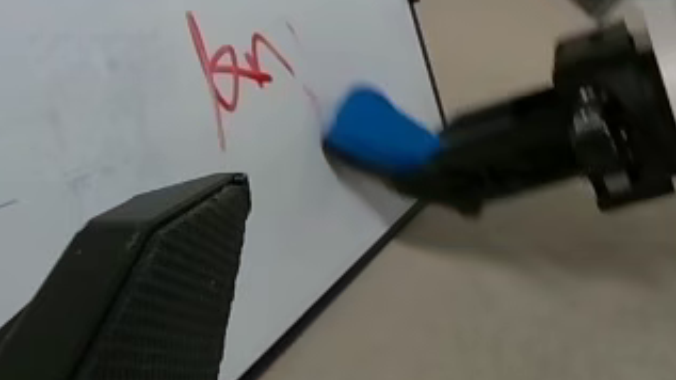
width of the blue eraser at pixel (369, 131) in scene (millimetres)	36
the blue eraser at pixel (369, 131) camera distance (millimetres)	314
